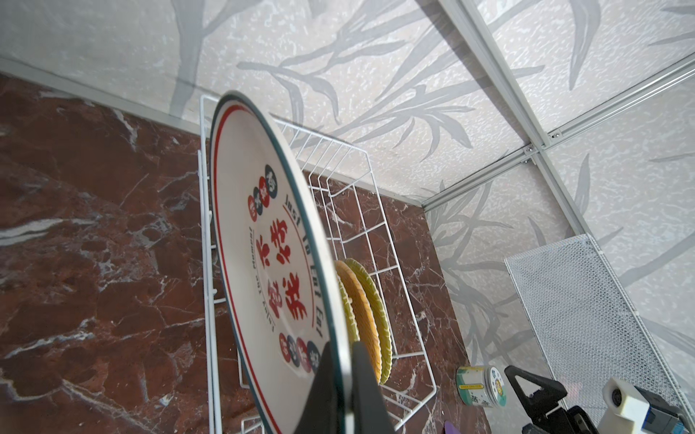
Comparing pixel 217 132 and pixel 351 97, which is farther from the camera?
pixel 351 97

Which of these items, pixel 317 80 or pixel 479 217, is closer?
pixel 317 80

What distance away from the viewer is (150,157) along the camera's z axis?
360 mm

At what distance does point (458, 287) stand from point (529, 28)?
0.69 metres

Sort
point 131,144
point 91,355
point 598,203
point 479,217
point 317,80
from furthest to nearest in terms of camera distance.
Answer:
1. point 479,217
2. point 598,203
3. point 317,80
4. point 131,144
5. point 91,355

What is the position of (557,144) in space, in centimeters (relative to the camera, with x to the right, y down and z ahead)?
(59.9, -19.1, 69.2)

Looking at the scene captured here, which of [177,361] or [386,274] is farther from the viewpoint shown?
[386,274]

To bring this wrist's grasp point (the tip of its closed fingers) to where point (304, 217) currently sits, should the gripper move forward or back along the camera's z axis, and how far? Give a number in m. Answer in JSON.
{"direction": "back", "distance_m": 0.024}

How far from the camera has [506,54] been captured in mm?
451

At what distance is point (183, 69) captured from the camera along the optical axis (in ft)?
1.20

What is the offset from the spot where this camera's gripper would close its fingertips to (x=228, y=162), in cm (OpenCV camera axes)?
(-7.7, -8.3, 6.4)

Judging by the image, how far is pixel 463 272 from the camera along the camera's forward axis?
838 millimetres

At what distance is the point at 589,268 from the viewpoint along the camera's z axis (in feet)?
1.94

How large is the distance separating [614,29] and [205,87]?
2.405 feet

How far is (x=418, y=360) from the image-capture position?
577 mm

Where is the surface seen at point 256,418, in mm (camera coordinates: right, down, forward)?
(-119, 251, 323)

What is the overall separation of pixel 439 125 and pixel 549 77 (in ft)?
0.75

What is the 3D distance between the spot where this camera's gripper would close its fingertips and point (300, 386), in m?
0.06

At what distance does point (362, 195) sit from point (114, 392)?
0.56 m

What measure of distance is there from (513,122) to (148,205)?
0.80 m

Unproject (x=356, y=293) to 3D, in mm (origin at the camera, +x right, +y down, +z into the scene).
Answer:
(12, 93, 312)

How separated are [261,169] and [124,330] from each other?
28.5 centimetres

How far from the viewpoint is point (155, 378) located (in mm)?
276

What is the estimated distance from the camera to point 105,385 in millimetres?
250

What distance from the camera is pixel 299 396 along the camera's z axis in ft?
0.43

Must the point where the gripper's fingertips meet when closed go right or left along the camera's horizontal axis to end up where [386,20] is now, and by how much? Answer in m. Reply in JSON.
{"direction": "right", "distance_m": 0.059}

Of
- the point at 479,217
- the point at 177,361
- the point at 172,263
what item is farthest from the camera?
the point at 479,217
